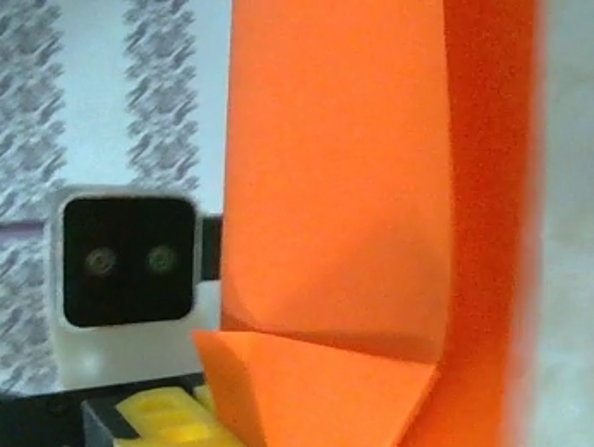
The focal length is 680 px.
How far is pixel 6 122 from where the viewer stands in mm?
737

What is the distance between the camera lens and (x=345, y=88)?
0.123m

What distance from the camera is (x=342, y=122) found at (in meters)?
0.124

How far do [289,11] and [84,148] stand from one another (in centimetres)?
64.5

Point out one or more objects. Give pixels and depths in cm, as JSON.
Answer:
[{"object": "paper", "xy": [347, 128], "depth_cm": 12.3}]

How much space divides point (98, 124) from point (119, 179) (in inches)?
2.42

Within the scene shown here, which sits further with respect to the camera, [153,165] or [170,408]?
[153,165]

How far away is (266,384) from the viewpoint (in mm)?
146

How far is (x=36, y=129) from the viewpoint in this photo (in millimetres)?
740

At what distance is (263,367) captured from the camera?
0.483 ft

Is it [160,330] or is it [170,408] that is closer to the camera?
[170,408]

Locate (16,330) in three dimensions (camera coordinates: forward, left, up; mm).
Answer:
(718, 281, -109)

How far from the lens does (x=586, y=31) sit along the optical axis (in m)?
0.283

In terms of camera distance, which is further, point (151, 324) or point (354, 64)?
point (151, 324)

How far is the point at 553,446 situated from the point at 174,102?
562mm

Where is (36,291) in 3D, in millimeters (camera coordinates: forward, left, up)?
(728, 265, -70)

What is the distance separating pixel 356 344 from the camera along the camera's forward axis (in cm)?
12.0

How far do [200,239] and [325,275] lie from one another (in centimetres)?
10.7
